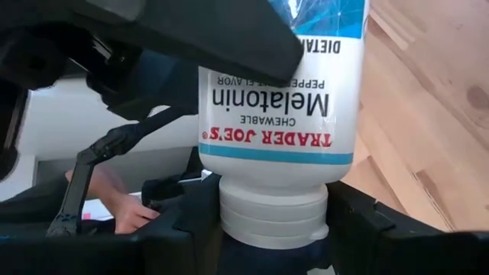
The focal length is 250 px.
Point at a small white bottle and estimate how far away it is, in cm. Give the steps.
Position in the image: (277, 137)
Edge pixels: (200, 112), (355, 128)
Size in the image = √((355 - 200)² + (128 - 112)²) = 156 px
Actual size ≈ 5.0 cm
Depth = focal length · actual size / size in the image = 250 · 5.0 / 156 = 8.0 cm
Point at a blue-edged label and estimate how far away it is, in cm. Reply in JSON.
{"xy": [316, 17], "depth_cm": 6.9}
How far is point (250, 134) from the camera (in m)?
0.076
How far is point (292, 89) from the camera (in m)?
0.073
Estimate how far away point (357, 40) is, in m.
0.072
